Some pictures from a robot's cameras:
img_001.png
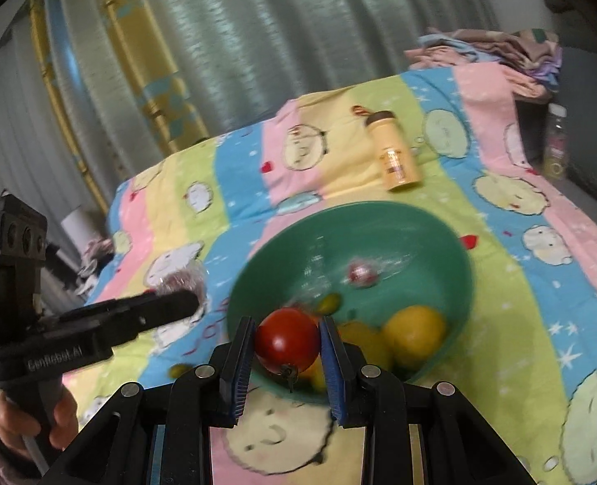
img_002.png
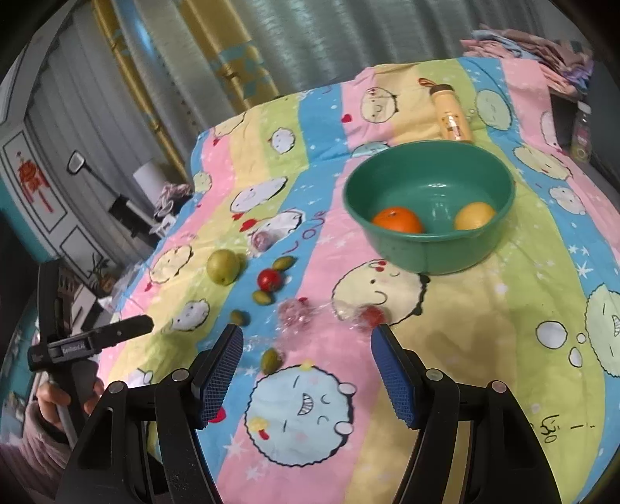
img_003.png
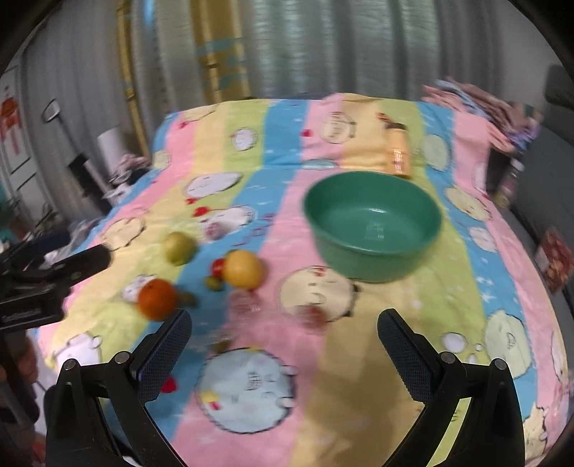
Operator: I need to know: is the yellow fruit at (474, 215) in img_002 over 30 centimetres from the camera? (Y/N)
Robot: N
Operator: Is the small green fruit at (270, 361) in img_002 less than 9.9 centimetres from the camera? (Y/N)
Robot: N
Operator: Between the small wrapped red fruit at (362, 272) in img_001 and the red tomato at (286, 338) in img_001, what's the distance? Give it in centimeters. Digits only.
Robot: 17.1
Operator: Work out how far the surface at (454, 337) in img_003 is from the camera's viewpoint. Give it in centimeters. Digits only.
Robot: 20.0
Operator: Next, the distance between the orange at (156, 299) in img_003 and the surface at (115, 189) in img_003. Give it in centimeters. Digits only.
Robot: 73.7
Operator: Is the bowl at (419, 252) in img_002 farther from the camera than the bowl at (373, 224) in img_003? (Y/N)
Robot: N
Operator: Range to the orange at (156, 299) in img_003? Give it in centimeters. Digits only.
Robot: 25.4
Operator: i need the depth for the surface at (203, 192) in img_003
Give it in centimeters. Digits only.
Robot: 54.6
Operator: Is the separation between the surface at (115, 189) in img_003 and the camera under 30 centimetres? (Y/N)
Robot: N
